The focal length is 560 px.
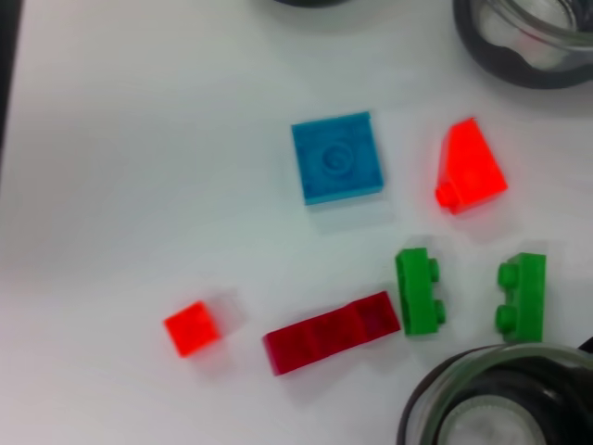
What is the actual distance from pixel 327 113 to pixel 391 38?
4.8 centimetres

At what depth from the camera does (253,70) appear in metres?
0.253

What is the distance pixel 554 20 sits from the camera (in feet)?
0.794

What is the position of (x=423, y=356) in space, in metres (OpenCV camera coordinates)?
(0.047, 0.051, 0.218)

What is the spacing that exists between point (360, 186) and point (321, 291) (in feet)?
0.146

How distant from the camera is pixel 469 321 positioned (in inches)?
8.74

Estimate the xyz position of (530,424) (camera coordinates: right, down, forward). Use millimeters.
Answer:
(83, 73, 207)

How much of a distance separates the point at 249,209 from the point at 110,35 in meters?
0.104

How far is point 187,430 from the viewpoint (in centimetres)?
21.1

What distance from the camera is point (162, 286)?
22.5 centimetres

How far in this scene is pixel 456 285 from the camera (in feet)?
0.740

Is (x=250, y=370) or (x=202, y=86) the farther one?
(x=202, y=86)

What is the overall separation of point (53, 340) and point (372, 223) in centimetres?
13.4

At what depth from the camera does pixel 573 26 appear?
0.241 meters

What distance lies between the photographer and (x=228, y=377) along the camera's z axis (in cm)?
21.6

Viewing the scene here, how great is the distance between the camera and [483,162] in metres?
0.221

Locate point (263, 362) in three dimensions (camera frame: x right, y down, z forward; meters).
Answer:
(-0.015, 0.053, 0.217)

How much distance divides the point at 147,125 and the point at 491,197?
14.7 centimetres

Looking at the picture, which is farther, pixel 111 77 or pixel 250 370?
pixel 111 77

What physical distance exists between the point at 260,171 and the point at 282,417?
0.099 meters
